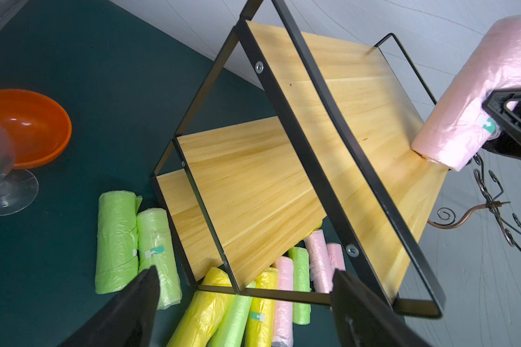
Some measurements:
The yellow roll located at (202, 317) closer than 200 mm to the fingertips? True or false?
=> false
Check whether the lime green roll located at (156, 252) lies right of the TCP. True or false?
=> false
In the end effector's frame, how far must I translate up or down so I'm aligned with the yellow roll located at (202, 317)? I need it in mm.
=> down 261 mm
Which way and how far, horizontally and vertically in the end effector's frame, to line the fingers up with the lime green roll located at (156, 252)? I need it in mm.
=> left 139 mm, down 175 mm
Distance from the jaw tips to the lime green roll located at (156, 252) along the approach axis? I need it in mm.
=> 171 mm
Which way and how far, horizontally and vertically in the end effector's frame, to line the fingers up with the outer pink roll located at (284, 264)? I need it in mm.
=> right 83 mm, down 304 mm
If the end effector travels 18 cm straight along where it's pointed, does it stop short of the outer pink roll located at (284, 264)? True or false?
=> true
